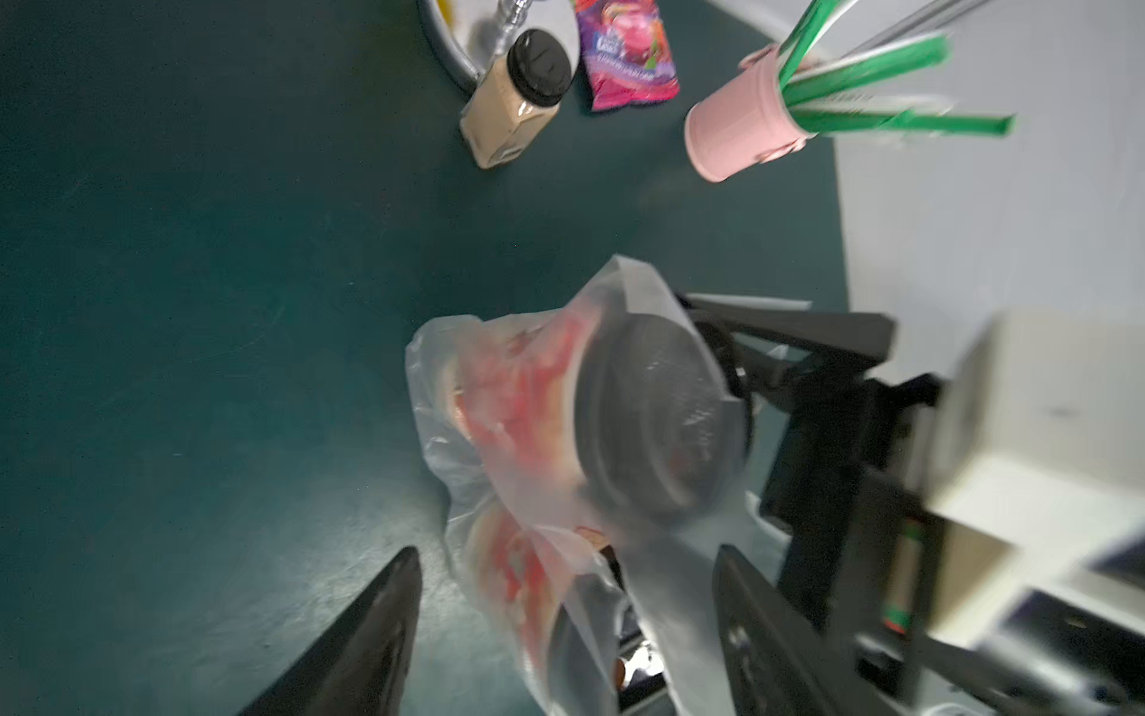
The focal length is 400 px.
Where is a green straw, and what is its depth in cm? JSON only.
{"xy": [801, 93], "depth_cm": 40.2}
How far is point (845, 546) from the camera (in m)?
0.121
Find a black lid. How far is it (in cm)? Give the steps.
Position in the image: (538, 61)
Endpoints: (521, 94), (558, 40)
Size in pixels = sqrt((558 - 521)^2 + (94 - 40)^2) = 65 px
Actual size: about 4.3 cm
Depth = focal length * actual size / size in pixels = 400 * 4.3 / 65 = 26.5 cm
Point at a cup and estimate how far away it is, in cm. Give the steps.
Position in the image: (741, 130)
Endpoints: (684, 138), (782, 99)
Size in pixels = sqrt((782 - 684)^2 + (138 - 99)^2) = 105 px
Actual size: about 11.0 cm
Depth = focal length * actual size / size in pixels = 400 * 11.0 / 105 = 41.9 cm
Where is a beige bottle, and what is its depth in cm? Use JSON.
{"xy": [514, 102], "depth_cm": 27.0}
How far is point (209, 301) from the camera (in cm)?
24.5
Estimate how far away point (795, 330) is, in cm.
15.5
